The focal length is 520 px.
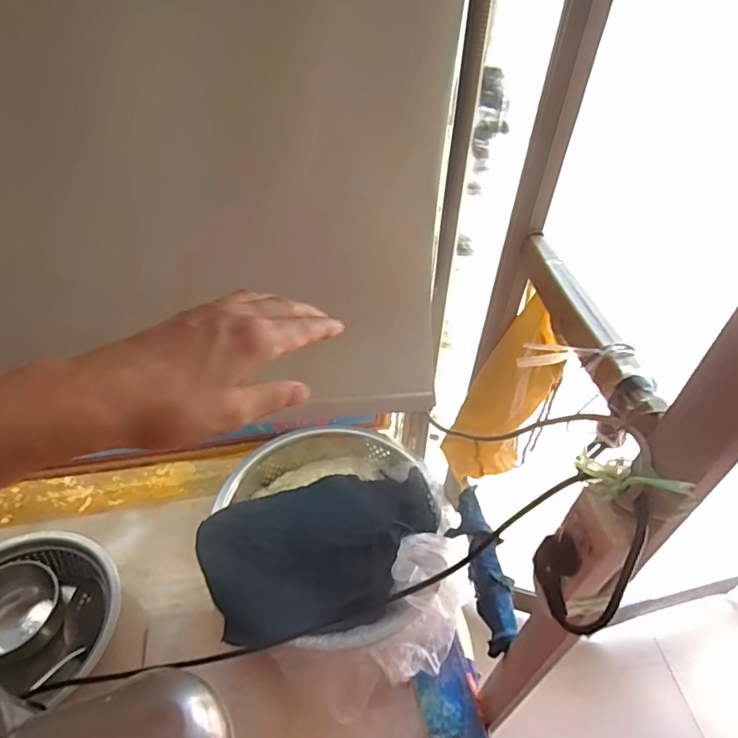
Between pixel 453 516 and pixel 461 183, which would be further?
pixel 453 516

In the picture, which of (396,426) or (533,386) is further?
(396,426)

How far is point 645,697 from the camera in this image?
4.075 ft

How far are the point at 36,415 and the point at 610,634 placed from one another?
1.489 m

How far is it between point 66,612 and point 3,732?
21.69 inches

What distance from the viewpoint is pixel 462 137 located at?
614 mm

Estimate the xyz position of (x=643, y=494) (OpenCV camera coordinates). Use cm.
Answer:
(20.0, 9.1, 37.9)

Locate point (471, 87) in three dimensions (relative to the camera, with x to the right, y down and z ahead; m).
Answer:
(0.114, -0.312, 0.577)

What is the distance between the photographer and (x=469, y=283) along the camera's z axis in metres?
0.891

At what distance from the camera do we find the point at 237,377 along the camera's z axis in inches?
10.86

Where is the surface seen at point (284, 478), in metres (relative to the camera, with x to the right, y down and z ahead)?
(-0.165, 0.213, 1.014)

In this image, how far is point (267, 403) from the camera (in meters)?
0.300

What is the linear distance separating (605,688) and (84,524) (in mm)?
1255

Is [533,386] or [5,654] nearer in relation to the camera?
[533,386]

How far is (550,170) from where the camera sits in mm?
516

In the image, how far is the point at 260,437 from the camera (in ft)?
3.371

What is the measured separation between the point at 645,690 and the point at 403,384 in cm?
107.8

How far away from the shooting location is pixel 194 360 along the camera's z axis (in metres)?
0.257

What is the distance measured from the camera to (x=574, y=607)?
472 millimetres

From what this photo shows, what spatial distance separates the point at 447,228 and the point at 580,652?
1.180 meters

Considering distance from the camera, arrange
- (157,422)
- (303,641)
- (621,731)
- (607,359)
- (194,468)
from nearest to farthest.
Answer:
(157,422) → (607,359) → (303,641) → (194,468) → (621,731)

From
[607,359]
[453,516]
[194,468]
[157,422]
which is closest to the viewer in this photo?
[157,422]

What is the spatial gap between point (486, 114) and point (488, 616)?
0.663 meters
